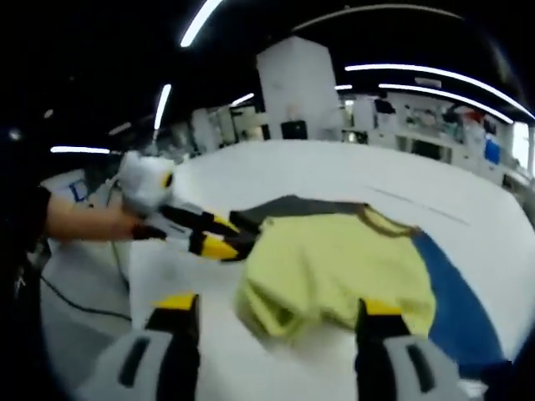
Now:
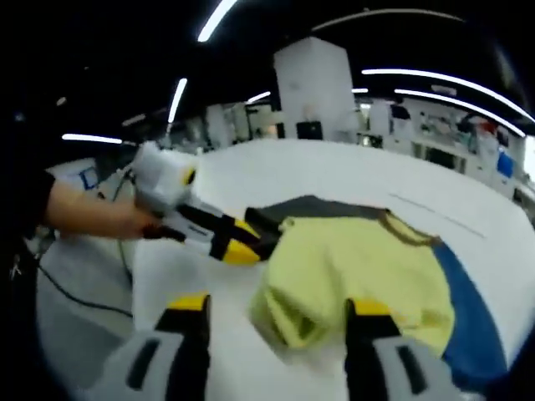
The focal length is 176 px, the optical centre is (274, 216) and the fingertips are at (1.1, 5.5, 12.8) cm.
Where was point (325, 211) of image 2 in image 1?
[305, 210]
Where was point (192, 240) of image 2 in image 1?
[173, 238]
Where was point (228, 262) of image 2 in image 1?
[207, 257]
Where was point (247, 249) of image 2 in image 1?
[227, 246]
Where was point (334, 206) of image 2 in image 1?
[314, 204]
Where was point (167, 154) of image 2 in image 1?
[147, 160]
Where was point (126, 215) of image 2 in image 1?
[115, 219]
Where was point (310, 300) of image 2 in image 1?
[289, 293]
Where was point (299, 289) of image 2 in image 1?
[278, 283]
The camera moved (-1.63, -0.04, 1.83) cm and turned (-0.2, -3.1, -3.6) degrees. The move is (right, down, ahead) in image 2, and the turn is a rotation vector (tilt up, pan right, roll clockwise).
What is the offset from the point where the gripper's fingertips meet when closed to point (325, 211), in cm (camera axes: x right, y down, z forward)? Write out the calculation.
Match in image 1: (305, 210)
Lens distortion: too large to triangulate
Estimated depth: about 33.4 cm
Right of the camera: about 10.0 cm
Down from the camera: about -1.0 cm
Offset = (right, down, depth) - fingertips = (10.0, -1.0, 33.4) - (1.1, 5.5, 12.8) = (8.9, -6.5, 20.6) cm
Would the fingertips close on that exact spot? no
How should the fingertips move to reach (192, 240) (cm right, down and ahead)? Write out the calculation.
Match in image 1: (173, 238)
Lens distortion: too large to triangulate
Estimated depth: about 18.6 cm
Right of the camera: about -9.4 cm
Down from the camera: about 2.7 cm
Offset = (right, down, depth) - fingertips = (-9.4, 2.7, 18.6) - (1.1, 5.5, 12.8) = (-10.5, -2.8, 5.8) cm
Would the fingertips close on that exact spot? no
